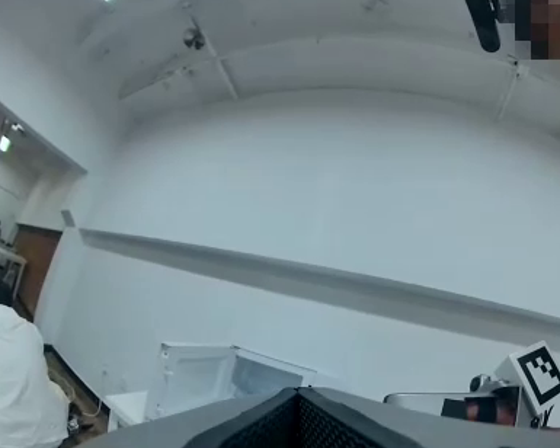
[request] Determine whether the spot at (x=304, y=236) is located at a distance greater than 60 centimetres from the camera.
[reply] yes
[request] Determine whether the spot at (x=317, y=137) is located at a distance greater than 200 centimetres from the camera.
[reply] no
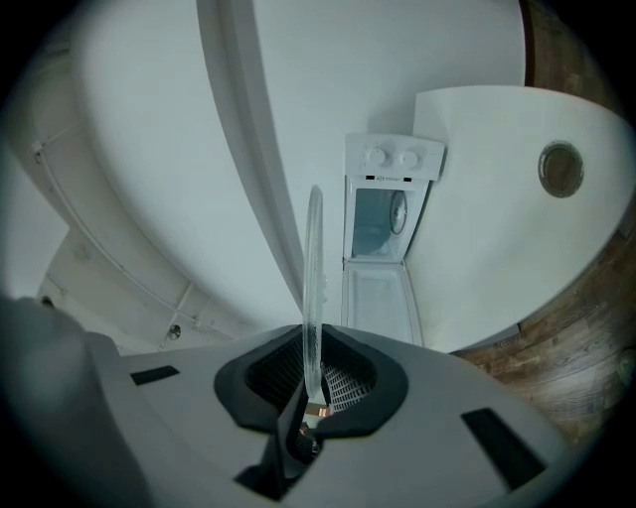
[request] Determine whether the spot at (x=417, y=205) is located at a distance greater than 30 centimetres from the camera.
[reply] yes
[request] Determine whether the spot at (x=225, y=209) is located at a distance greater than 200 centimetres from the camera.
[reply] no
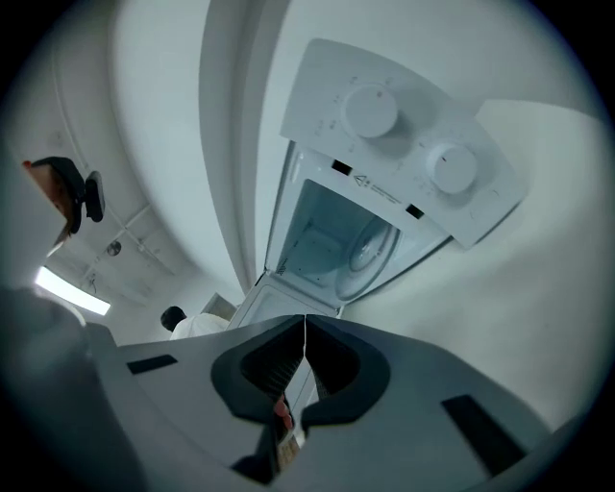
[request] Determine whether the spot at (x=346, y=258) is located at a distance greater than 21 centimetres from the camera.
[reply] yes
[request] Determine whether the spot at (x=402, y=237) is located at a distance greater than 44 centimetres from the camera.
[reply] no
